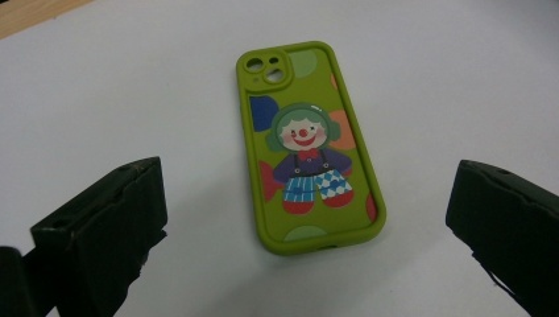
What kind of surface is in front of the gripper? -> A plain white tabletop
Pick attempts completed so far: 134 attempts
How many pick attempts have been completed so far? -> 134 pick attempts have been completed so far.
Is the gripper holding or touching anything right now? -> No, its jaws are open and not touching anything.
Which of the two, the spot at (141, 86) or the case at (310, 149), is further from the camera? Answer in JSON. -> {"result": "spot at (141, 86)"}
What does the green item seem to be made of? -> Rubber or soft plastic
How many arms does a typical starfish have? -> Five arms
